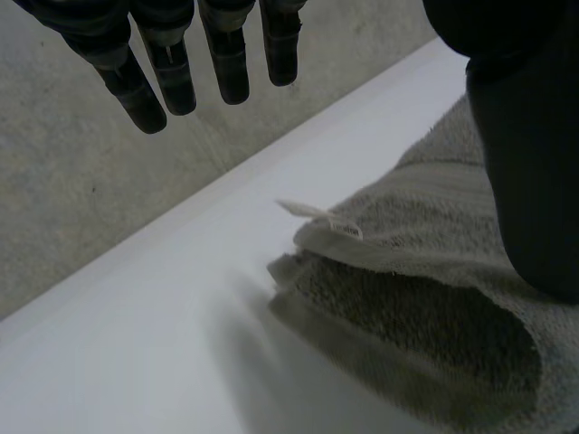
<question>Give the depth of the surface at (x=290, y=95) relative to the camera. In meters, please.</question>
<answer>0.721 m.</answer>
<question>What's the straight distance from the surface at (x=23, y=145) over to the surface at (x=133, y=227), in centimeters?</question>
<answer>20.6 cm.</answer>
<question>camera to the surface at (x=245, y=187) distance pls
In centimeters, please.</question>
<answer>52.6 cm.</answer>
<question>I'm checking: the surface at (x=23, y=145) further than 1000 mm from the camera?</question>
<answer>No.</answer>
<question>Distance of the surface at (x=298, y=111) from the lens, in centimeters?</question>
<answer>73.4 cm.</answer>
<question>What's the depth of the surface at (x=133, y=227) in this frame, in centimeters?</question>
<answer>63.7 cm.</answer>
